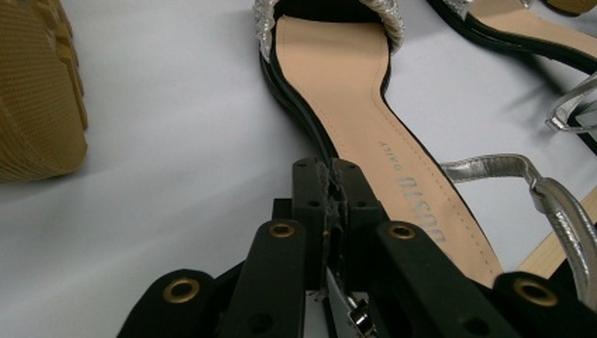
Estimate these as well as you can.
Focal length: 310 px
How much farther point <26, 165> is than point <476, 324> from the camera: 4.2 centimeters.
As the crow flies, point <289, 85> to point <476, 324> is 13.7 centimeters.
distance from point <442, 268> to point <262, 13> is roughly 16.4 centimeters
The camera depth at point <289, 82> is 16.2 centimeters.
Point <442, 268> and point <262, 13> differ in depth, and the closer of them is point <442, 268>.
The z-distance from the camera to point <289, 85> is 16.1 centimeters.
Relative to the camera, point <372, 221> sits at a depth of 7.9 centimeters.
